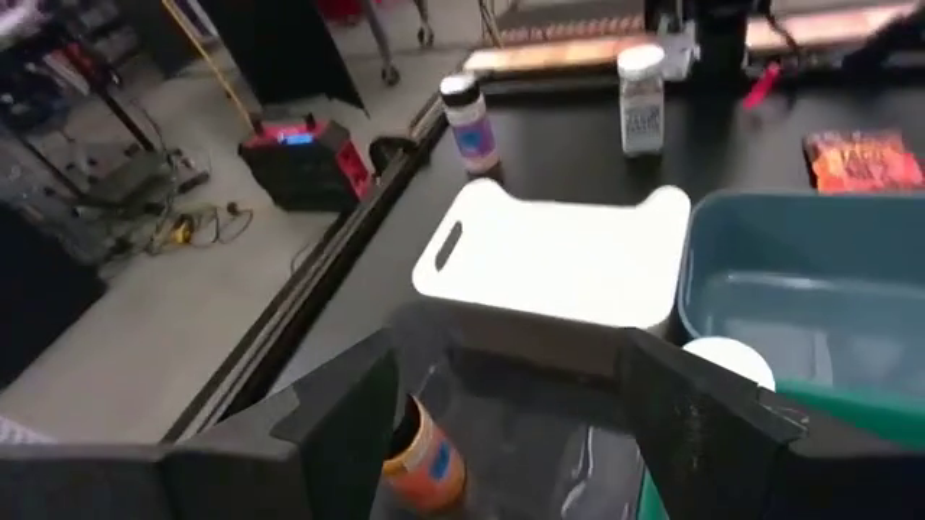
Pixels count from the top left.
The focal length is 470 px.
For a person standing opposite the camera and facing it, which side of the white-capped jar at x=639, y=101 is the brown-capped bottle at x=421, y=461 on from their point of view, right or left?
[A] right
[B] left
A
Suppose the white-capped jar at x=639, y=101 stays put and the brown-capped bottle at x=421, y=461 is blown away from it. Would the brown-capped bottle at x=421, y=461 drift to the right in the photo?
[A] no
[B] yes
A
